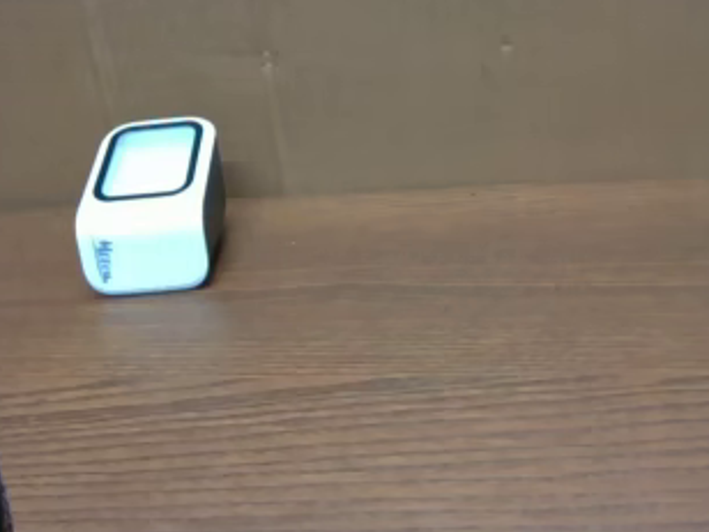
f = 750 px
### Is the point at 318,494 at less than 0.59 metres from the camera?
Yep

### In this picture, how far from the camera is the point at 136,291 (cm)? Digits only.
53.1

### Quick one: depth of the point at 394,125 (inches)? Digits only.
24.3

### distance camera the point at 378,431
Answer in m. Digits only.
0.380

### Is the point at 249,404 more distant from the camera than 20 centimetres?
Yep

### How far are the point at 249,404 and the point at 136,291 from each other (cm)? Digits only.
16.4

